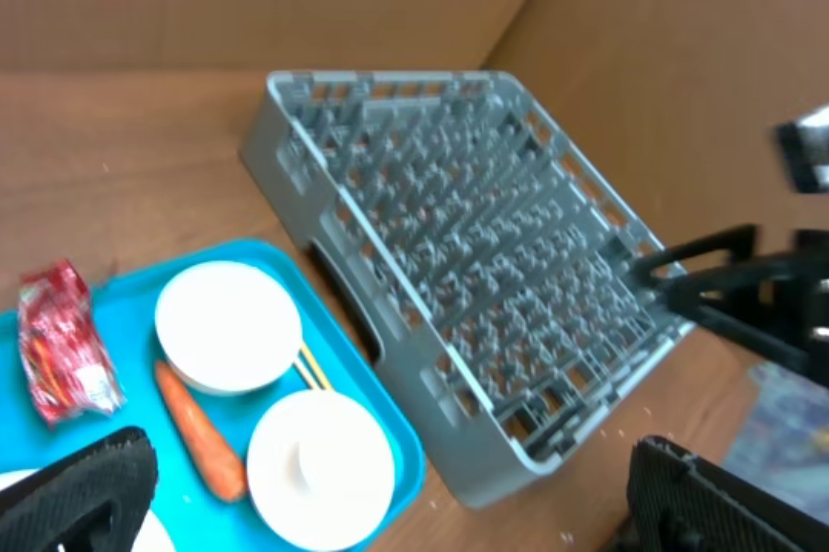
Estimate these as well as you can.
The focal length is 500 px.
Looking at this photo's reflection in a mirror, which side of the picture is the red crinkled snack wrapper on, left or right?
right
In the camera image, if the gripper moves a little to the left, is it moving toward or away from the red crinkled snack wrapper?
toward
